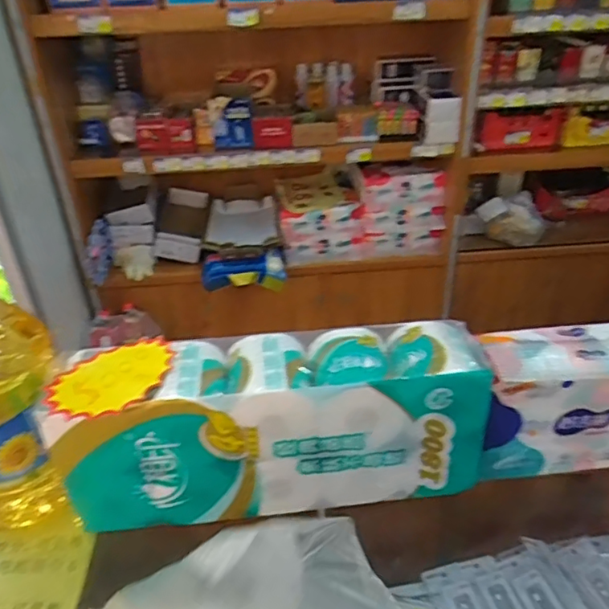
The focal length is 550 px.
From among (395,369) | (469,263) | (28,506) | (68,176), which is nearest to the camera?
(395,369)

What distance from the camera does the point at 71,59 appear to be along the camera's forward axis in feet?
5.352

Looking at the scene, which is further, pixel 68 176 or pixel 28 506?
pixel 68 176

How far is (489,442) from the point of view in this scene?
2.374ft

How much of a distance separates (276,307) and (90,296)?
2.023ft

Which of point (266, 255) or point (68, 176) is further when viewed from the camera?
point (266, 255)

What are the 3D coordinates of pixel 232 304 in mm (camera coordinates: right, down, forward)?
(-246, -1, 1888)

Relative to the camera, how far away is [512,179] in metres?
2.033

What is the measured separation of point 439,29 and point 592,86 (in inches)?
21.29

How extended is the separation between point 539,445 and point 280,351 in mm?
369

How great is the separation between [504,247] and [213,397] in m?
1.583

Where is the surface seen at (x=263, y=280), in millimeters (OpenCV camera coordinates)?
(-128, -73, 1701)

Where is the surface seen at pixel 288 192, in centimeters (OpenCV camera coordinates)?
(-5.7, -39.0, 192.2)

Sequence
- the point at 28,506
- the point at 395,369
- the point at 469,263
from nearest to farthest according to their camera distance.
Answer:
the point at 395,369 → the point at 28,506 → the point at 469,263

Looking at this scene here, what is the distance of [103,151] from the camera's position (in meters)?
1.634

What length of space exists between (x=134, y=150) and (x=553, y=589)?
1.549 m

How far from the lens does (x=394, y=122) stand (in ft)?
5.497

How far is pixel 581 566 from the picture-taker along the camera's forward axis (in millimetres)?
807

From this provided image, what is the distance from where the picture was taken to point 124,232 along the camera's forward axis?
178.0cm

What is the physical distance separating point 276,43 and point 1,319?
4.610 feet

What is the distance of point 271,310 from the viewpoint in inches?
76.76

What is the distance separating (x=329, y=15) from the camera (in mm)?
1566
